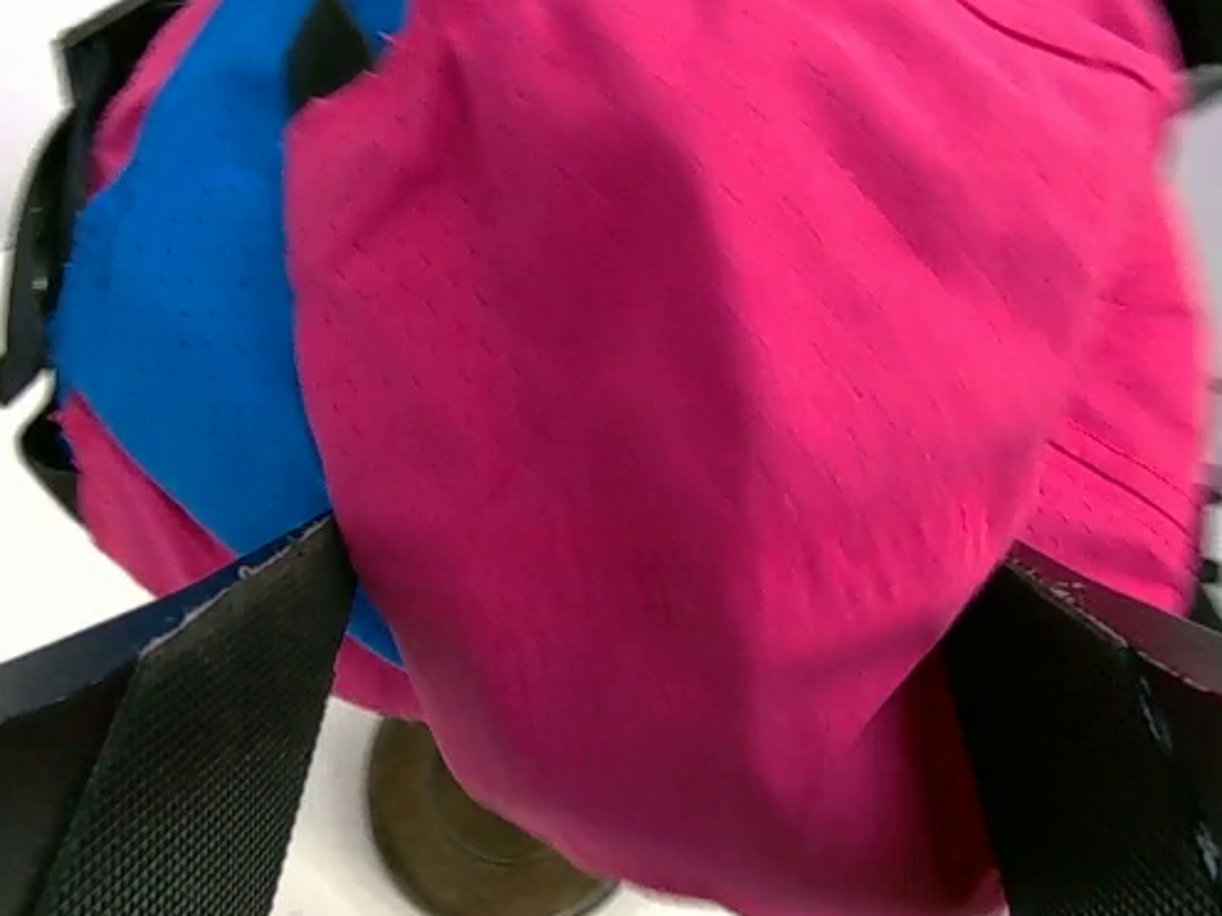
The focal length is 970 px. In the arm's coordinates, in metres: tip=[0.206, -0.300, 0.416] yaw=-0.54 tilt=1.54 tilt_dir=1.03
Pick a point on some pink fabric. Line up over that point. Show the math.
Pink fabric: pixel (746, 295)
Going straight down, the gripper lands at: (635, 527)
Error right in the picture ≈ 0.005 m
Error up in the picture ≈ -0.006 m, after correcting for the viewing angle (in raw pixels, the point is above the landing spot)
Picture right, in the arm's axes = (cos(yaw), sin(yaw)) = (cos(-0.54), sin(-0.54)) = (0.858, -0.514)
Picture up, in the arm's axes = (-sin(yaw), cos(yaw)) = (0.514, 0.858)
Move = error right × picture right + error up × picture up = 0.005 × (0.858, -0.514) + (-0.006) × (0.514, 0.858) = (0.001, -0.008) m
Target = tip + move = (0.206, -0.300) + (0.001, -0.008) = (0.207, -0.308) m
Length of the move = √(0.001² + (-0.008)²) = 0.008 m
Lined up before the move (within 0.02 m)? 0.008 < 0.02, so yes
